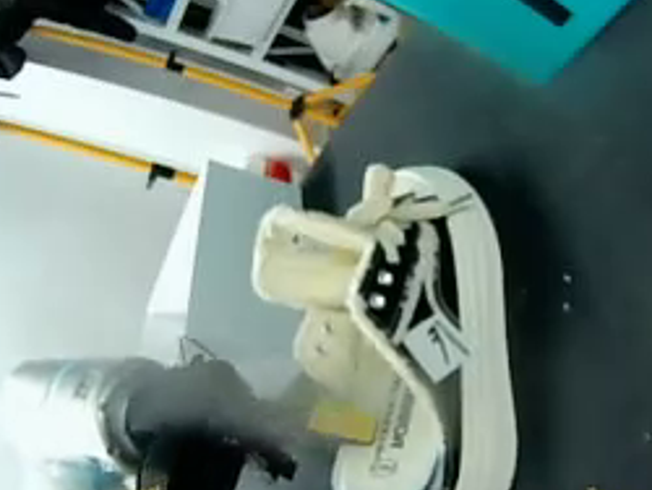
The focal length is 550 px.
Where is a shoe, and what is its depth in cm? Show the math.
Location: (395, 280)
Opposite edges: (294, 354), (505, 335)
Apparent size = √((505 - 294)² + (354 - 335)²) = 212 px
Real size ≈ 13.7 cm
Depth = focal length · real size / apparent size = 550 · 13.7 / 212 = 35.5 cm
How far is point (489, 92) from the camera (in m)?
0.415
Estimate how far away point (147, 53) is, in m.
1.885
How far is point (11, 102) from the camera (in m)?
1.924
